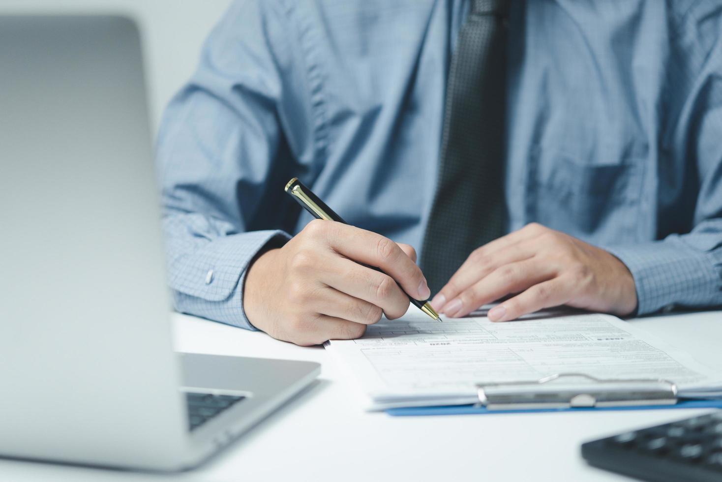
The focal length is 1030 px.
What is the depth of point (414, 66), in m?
0.988
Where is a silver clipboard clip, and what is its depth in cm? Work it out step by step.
Pixel: (575, 393)
Edges: (479, 395), (676, 390)
Apparent span = √((676 − 479)² + (395 − 390)²) = 197 px
Real span ≈ 10.9 cm
Depth = focal length × real span / apparent span = 1030 × 10.9 / 197 = 57.0 cm
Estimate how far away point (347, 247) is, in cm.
67.6
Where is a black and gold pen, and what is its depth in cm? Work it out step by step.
Pixel: (331, 215)
Edges: (288, 182), (440, 320)
Apparent span = √((440 − 288)² + (320 − 182)²) = 205 px
Real span ≈ 14.1 cm
Depth = focal length × real span / apparent span = 1030 × 14.1 / 205 = 70.8 cm
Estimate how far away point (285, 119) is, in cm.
98.7
